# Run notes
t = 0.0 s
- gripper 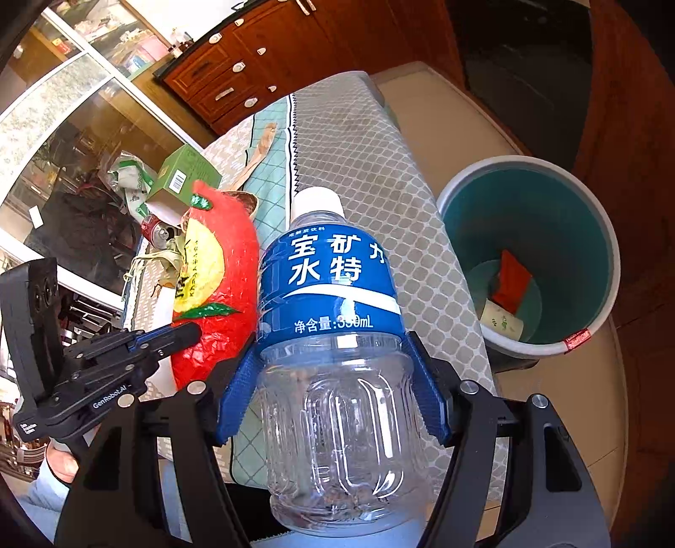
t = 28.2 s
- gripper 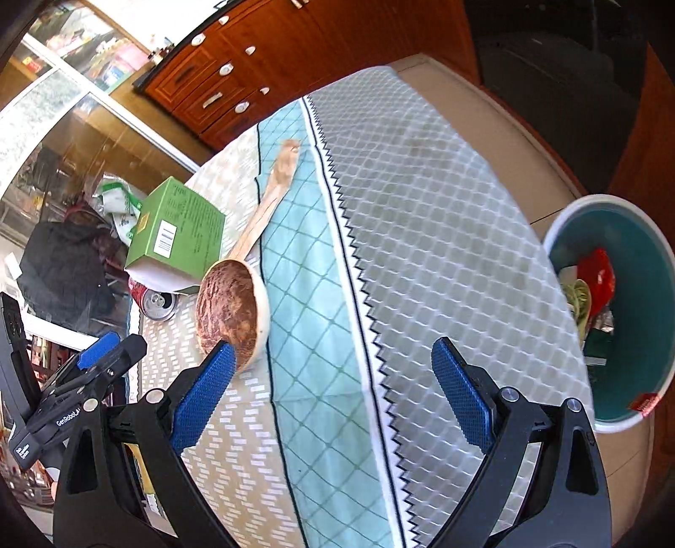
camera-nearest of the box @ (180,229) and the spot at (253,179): box @ (180,229)
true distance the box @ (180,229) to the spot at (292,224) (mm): 116
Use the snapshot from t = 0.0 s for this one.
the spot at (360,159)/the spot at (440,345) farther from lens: spot at (360,159)
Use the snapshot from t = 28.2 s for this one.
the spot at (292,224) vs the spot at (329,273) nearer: spot at (329,273)
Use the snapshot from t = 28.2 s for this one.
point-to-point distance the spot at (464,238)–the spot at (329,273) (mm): 104
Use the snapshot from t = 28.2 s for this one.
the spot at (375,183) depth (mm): 211
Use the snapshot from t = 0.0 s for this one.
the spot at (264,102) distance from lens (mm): 1155
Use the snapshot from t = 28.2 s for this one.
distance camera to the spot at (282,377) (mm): 191
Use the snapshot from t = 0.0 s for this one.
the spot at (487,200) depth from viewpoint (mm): 283
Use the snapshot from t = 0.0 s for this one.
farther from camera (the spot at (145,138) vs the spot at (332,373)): spot at (145,138)
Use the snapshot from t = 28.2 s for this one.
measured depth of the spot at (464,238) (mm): 160
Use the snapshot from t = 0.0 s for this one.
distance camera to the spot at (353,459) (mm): 73
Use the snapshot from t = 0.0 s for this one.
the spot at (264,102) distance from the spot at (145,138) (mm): 658
